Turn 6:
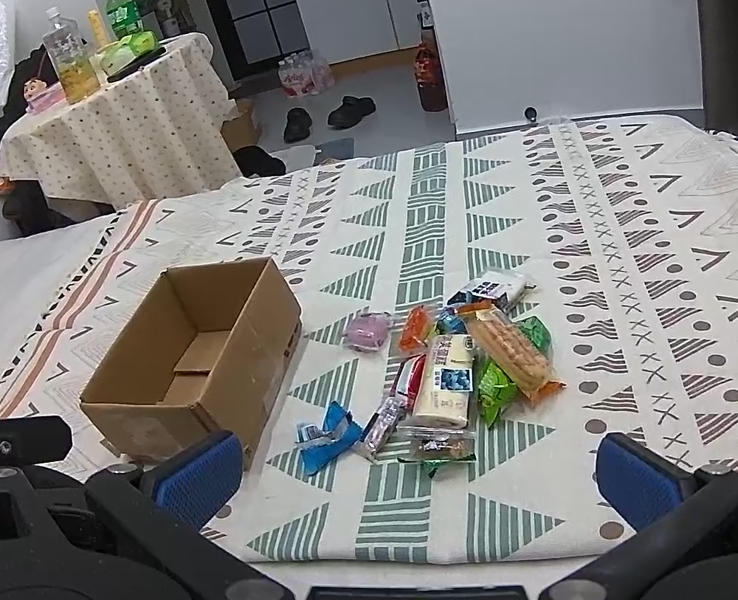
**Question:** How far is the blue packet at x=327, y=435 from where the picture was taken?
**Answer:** The blue packet at x=327, y=435 sits about 46.0 cm away.

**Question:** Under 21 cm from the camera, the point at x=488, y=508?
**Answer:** No.

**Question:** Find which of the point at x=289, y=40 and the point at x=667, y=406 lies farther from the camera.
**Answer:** The point at x=289, y=40 sits farther back.

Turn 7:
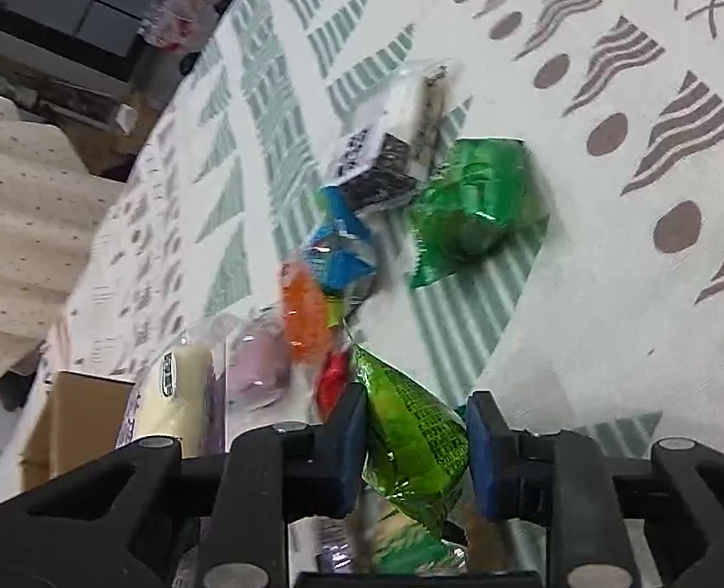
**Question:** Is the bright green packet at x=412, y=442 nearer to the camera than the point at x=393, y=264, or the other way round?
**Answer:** The bright green packet at x=412, y=442 is in front.

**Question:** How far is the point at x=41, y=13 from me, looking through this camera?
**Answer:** It's 283.2 cm away.

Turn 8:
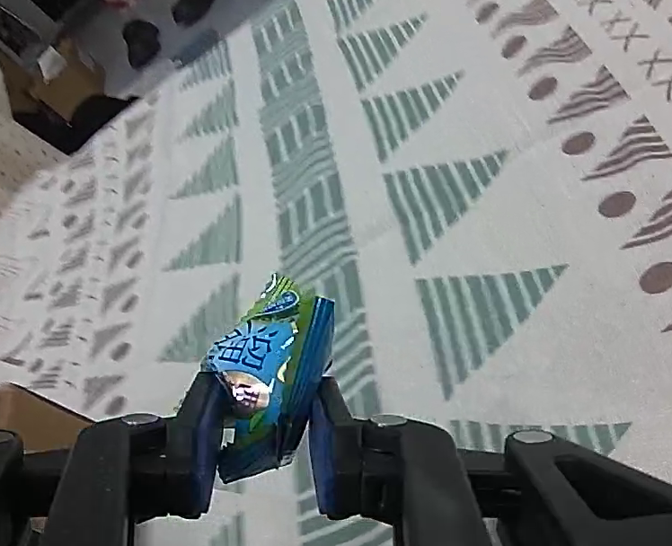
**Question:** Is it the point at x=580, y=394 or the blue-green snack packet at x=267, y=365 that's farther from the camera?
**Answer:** It's the point at x=580, y=394.

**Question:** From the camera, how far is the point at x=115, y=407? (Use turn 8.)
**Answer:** 42.4 cm.

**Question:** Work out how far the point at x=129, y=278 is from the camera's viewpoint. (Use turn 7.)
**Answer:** It's roughly 67.4 cm from the lens.

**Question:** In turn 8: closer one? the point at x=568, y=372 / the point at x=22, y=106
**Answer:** The point at x=568, y=372 is the nearer one.

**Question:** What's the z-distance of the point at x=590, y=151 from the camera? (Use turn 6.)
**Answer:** Roughly 74.4 cm.

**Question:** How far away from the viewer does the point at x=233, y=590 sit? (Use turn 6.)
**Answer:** Looks like 5.7 cm.

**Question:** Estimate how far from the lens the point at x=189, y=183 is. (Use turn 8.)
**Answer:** That's 53.9 cm.

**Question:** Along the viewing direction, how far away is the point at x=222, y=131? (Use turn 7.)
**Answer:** Estimated at 53.2 cm.

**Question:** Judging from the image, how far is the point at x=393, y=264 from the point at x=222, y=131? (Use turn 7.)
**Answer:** Roughly 32.1 cm.

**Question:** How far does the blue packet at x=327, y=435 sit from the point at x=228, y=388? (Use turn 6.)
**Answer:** ~9.4 cm

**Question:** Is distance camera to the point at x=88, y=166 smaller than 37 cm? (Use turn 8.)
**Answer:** No.

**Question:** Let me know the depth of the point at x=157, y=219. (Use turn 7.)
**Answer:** I'd say 63.6 cm.

